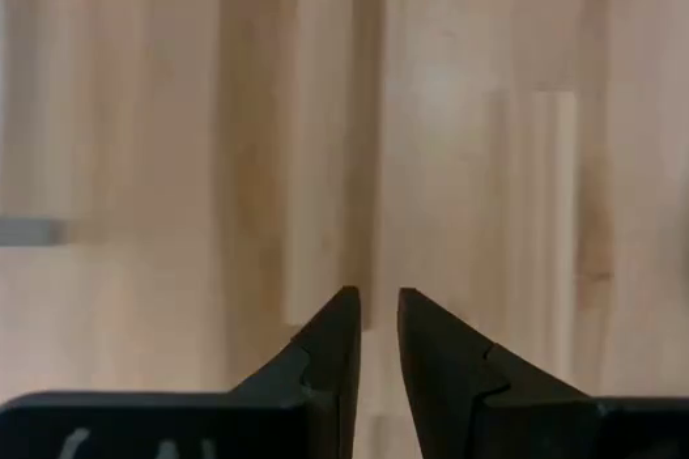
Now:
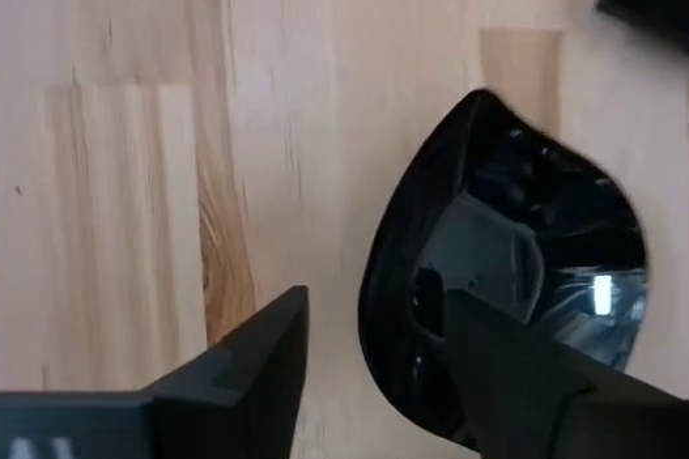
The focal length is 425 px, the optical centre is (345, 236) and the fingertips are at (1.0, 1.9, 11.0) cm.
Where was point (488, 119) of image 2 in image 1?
out of view
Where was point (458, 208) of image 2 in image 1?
out of view
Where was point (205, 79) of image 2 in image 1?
[588, 83]
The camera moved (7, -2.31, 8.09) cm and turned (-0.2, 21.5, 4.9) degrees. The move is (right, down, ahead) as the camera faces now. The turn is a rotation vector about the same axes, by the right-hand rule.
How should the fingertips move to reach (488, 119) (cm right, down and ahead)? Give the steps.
Same point in image 1: out of view, so can't triangulate
Depth ~ 11.7 cm
Right of the camera = (x - centre x) * depth / focal length = (488 - 345) * 11.7 / 425 = 3.9 cm
Down from the camera = (y - centre y) * depth / focal length = (119 - 236) * 11.7 / 425 = -3.2 cm
Offset = (right, down, depth) - fingertips = (3.9, -3.2, 11.7) - (1.0, 1.9, 11.0) = (2.9, -5.1, 0.7) cm
Between the fingers? no
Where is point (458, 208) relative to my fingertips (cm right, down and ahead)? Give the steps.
Same point in image 1: out of view, so can't triangulate
Depth ~ 12.6 cm
Right of the camera = (x - centre x) * depth / focal length = (458 - 345) * 12.6 / 425 = 3.4 cm
Down from the camera = (y - centre y) * depth / focal length = (208 - 236) * 12.6 / 425 = -0.8 cm
Offset = (right, down, depth) - fingertips = (3.4, -0.8, 12.6) - (1.0, 1.9, 11.0) = (2.4, -2.7, 1.6) cm
Between the fingers? no
